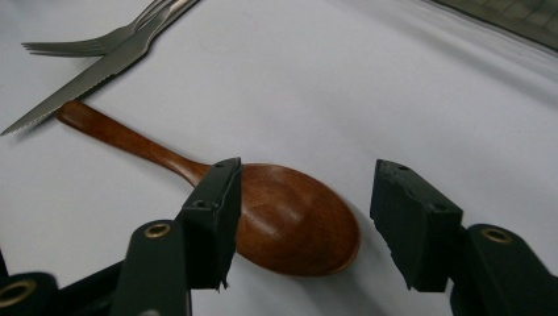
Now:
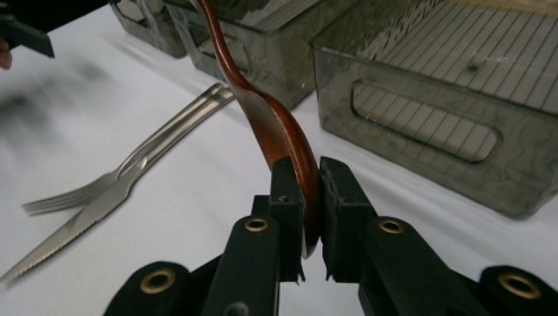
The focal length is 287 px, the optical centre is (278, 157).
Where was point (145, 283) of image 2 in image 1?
on the gripper
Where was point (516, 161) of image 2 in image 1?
out of view
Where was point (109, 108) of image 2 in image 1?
out of view
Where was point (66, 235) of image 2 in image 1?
[77, 86]
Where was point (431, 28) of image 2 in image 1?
out of view
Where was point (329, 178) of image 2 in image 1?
on the gripper
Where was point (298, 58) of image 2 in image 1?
out of view
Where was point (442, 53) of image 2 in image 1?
out of view
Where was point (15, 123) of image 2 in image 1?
out of view
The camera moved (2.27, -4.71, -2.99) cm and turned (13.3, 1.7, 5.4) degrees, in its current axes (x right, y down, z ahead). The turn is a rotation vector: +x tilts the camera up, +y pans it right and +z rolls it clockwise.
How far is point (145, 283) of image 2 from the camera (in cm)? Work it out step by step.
Same point in image 1: it moves with the camera, so can't triangulate
Depth ≈ 5.5 cm
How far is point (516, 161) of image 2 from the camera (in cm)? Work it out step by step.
Same point in image 1: out of view, so can't triangulate
Depth ≈ 13.9 cm
